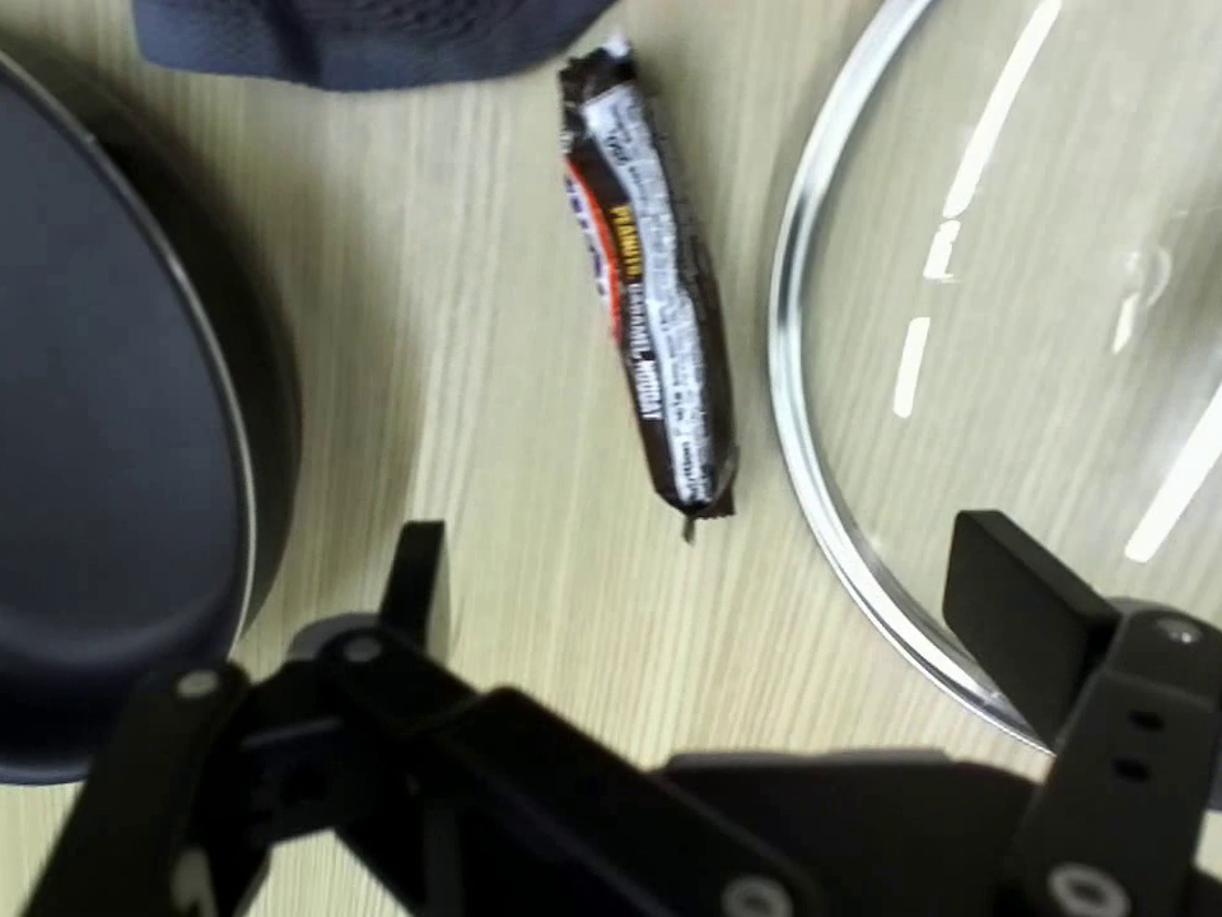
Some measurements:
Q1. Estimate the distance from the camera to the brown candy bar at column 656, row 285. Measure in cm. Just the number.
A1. 25.3

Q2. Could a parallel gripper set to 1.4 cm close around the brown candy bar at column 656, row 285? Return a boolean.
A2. false

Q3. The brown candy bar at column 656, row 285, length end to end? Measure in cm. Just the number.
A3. 13.5

